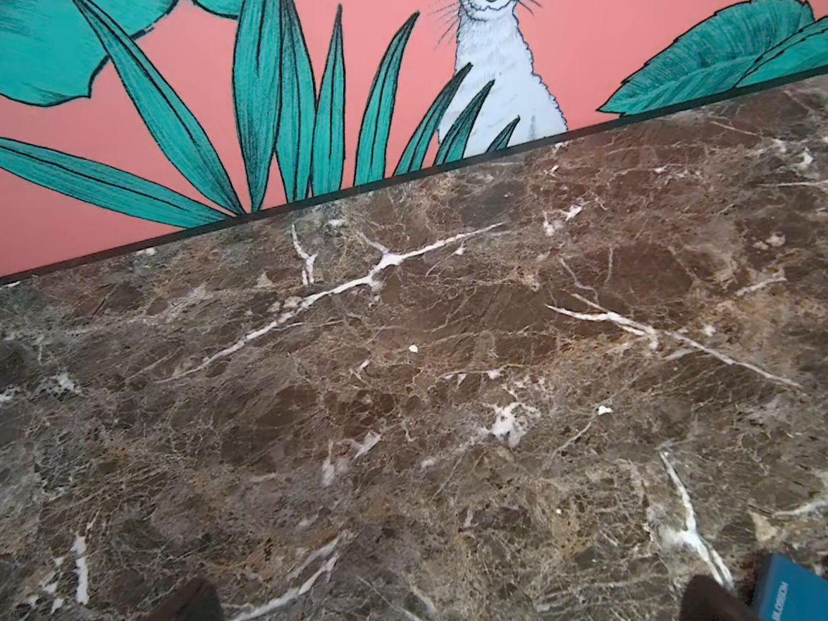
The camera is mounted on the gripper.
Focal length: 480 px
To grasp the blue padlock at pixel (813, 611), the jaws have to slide right.
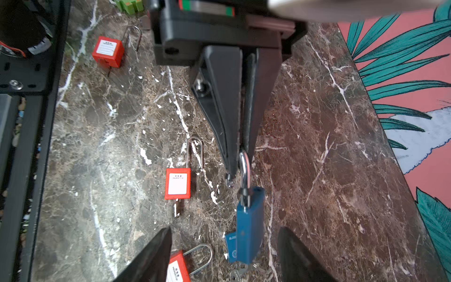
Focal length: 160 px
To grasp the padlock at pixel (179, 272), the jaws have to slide left.
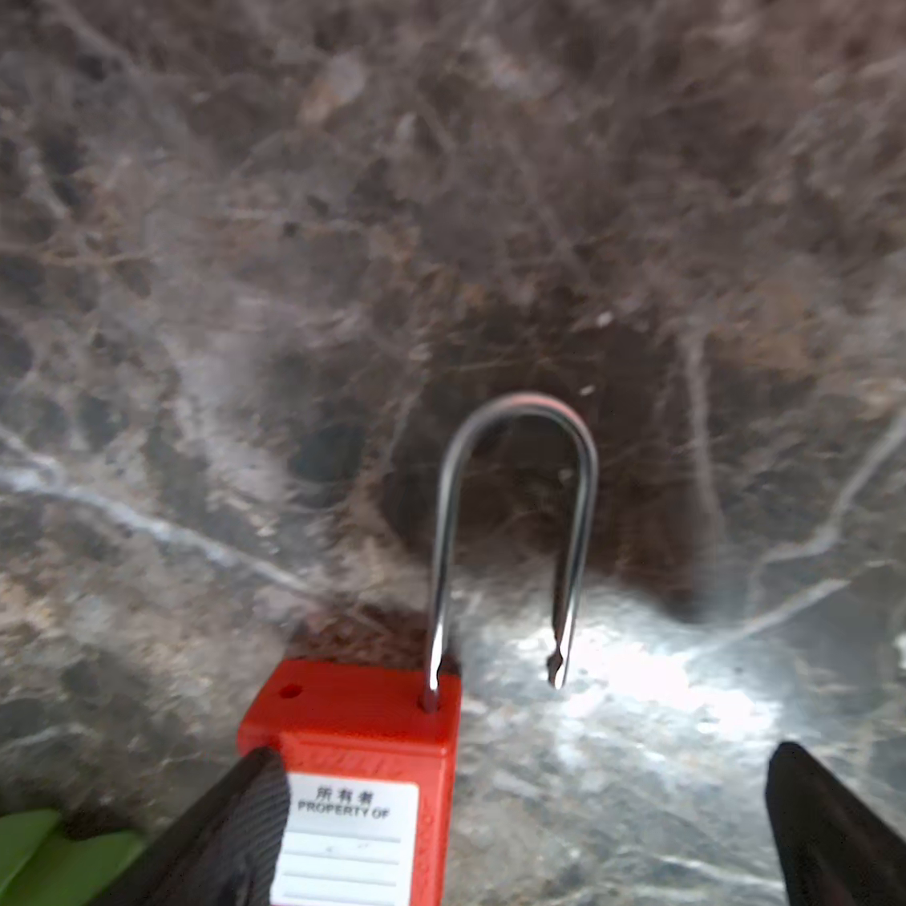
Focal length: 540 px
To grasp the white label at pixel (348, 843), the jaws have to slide left.
